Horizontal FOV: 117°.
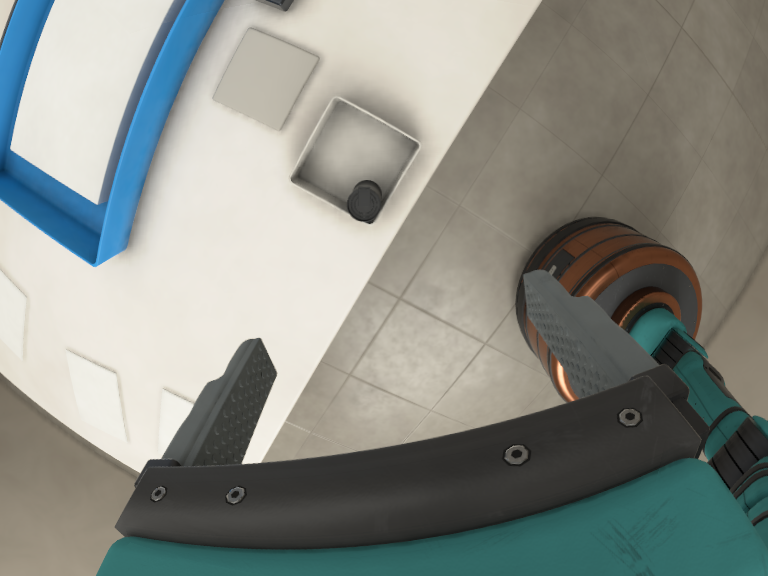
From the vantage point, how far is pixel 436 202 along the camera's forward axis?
4.068ft

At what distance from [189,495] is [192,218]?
563mm

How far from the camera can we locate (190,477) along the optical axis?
0.213 ft

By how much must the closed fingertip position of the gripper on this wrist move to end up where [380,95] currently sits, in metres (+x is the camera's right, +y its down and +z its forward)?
(-0.008, -0.279, 0.316)

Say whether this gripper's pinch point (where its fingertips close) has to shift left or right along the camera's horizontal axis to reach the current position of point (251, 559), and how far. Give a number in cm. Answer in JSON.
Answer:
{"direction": "left", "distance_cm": 2.4}

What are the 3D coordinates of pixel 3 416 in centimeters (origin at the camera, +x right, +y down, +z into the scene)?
(-256.2, 86.5, 148.8)

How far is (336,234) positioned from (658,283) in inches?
36.22

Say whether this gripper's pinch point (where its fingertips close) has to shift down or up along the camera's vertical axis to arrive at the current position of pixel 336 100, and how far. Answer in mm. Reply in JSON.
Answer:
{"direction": "up", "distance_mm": 261}

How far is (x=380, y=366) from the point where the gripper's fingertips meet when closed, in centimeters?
138.1

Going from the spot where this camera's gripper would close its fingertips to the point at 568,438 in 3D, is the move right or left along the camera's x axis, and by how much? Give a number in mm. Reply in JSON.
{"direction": "right", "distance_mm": 26}

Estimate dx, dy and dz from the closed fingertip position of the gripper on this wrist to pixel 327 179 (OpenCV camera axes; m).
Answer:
(-0.083, -0.169, 0.360)

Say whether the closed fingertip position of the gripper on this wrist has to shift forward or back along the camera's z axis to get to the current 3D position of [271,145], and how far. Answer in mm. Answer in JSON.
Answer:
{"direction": "forward", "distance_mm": 342}

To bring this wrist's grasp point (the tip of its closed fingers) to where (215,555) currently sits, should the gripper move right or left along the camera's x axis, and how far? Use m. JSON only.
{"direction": "left", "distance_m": 0.031}

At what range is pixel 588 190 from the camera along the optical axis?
1210 millimetres

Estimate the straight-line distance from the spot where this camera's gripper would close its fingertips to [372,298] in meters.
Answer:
1.229

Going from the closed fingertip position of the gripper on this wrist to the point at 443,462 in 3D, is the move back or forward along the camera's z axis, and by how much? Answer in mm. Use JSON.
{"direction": "back", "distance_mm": 95}

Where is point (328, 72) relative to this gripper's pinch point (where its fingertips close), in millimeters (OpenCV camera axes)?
(-80, -312, 302)

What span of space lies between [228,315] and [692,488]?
64.5 centimetres

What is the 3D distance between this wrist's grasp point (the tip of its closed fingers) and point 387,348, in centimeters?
133.2

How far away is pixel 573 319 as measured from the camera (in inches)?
4.09
